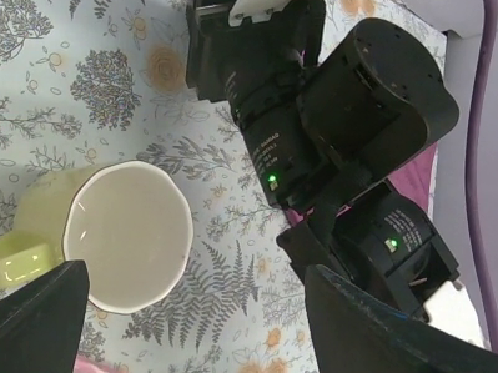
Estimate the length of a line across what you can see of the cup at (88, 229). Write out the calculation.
True size: about 11.3 cm
Edge pixels: (16, 216), (189, 248)
Size in pixels = sqrt((189 - 16)^2 + (248 - 216)^2) = 176 px
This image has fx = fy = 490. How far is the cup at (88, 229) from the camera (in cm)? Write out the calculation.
Distance = focal length * true size / size in pixels = 490 * 11.3 / 176 = 31.5 cm
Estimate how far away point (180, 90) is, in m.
0.42
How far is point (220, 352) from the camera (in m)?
0.47
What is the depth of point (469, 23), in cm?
71.6
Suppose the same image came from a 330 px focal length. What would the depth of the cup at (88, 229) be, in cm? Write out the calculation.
Distance = focal length * true size / size in pixels = 330 * 11.3 / 176 = 21.2 cm
